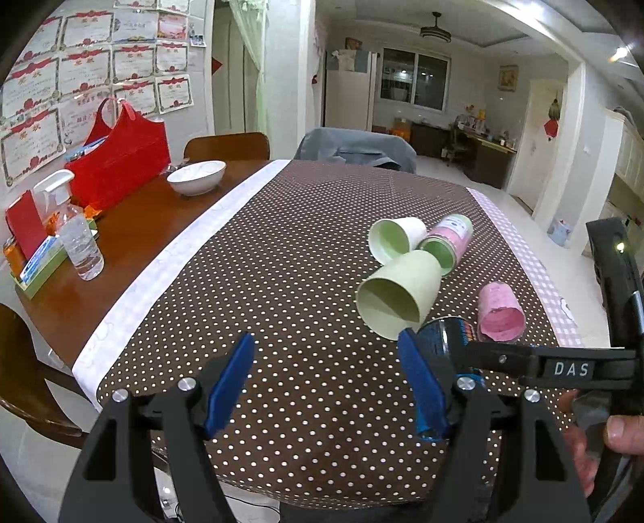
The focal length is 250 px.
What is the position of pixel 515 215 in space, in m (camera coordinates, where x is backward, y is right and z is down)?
(-2.433, 2.458, -0.611)

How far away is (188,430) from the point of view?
5.1cm

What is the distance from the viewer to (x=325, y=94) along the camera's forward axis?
125.25 inches

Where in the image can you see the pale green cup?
(399, 294)

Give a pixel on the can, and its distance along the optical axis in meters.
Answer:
(448, 331), 0.203 meters

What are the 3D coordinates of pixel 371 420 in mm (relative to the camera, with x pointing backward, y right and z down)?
(-190, 45, 145)

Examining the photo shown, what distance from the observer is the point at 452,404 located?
0.06 m

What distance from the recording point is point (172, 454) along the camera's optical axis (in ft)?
0.13

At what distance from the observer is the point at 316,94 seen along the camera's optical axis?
2614 mm

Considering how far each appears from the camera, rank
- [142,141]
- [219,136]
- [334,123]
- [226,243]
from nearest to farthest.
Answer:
[226,243], [142,141], [219,136], [334,123]

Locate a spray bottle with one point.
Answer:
(78, 234)

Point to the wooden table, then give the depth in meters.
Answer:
[132, 234], 0.432 meters

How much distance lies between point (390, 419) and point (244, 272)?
26.9 centimetres

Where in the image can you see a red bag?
[120,165]

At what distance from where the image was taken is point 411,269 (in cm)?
25.2

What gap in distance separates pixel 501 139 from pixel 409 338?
4.58 metres

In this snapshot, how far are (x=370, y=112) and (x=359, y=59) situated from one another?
898 mm

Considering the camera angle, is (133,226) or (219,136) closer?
(133,226)

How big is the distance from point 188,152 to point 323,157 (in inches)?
24.93

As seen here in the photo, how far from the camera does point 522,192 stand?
9.601 feet

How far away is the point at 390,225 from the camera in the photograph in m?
0.35

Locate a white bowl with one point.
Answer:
(197, 177)
